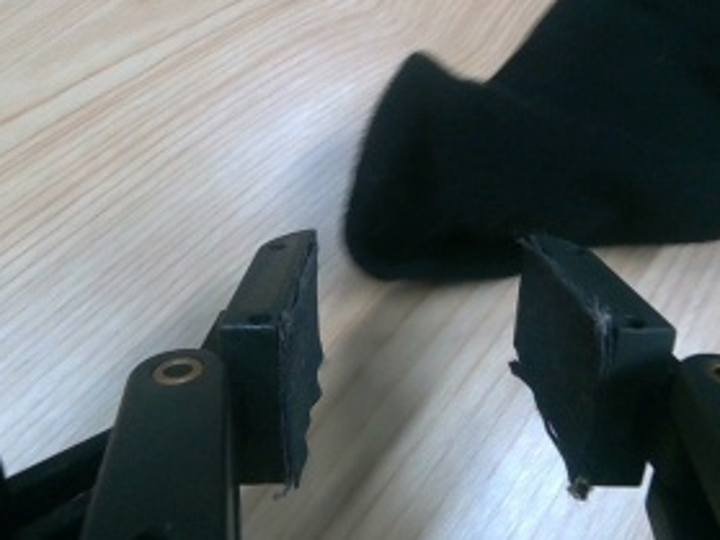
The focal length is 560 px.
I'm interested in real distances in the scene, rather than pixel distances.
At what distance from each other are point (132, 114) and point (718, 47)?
0.187 meters

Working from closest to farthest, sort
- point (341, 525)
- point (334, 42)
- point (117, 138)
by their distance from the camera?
point (341, 525), point (117, 138), point (334, 42)

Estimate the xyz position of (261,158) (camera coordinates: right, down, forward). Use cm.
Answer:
(-2.6, -2.9, 14.8)

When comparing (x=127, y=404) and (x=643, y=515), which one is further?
(x=643, y=515)

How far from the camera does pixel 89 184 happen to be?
0.455ft

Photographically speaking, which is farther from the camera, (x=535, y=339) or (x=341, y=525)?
(x=341, y=525)

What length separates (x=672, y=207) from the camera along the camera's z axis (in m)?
0.155

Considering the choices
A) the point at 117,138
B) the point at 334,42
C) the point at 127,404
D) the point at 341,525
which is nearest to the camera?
the point at 127,404

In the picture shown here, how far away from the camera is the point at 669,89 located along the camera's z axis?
0.580 ft

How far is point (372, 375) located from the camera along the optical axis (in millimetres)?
131

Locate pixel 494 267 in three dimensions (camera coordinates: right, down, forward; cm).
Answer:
(3.3, -0.1, 13.6)

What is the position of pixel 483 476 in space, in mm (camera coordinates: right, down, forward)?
(28, 46, 126)

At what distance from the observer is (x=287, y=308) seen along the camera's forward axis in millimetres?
80

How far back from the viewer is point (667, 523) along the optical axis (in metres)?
0.068

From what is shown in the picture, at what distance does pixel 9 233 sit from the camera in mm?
132

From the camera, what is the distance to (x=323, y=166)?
0.491 feet

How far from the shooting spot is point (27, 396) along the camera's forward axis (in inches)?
4.69

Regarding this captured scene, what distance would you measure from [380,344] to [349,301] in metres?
0.013

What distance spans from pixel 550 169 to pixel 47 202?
129 mm

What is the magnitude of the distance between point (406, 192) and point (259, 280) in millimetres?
62

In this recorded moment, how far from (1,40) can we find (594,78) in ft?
0.564

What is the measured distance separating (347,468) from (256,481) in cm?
4.7
